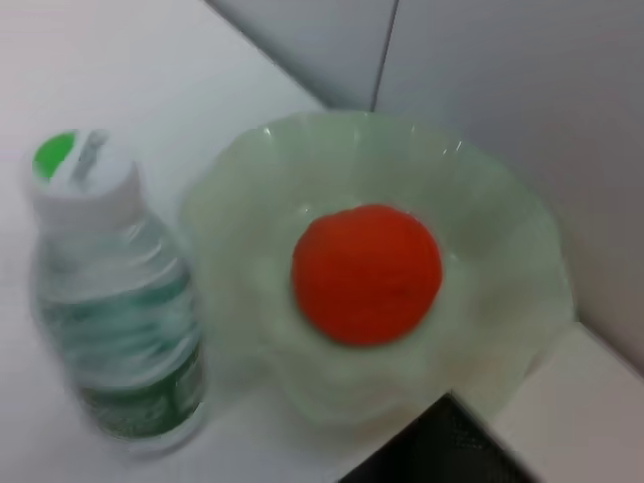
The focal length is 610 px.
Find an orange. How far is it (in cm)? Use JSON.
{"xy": [368, 272], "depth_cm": 31.7}
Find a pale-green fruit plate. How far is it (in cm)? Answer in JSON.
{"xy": [504, 202], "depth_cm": 38.0}
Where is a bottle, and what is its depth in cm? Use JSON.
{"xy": [116, 302], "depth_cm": 22.0}
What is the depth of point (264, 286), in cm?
36.6
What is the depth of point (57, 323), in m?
0.226
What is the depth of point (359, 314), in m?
0.324
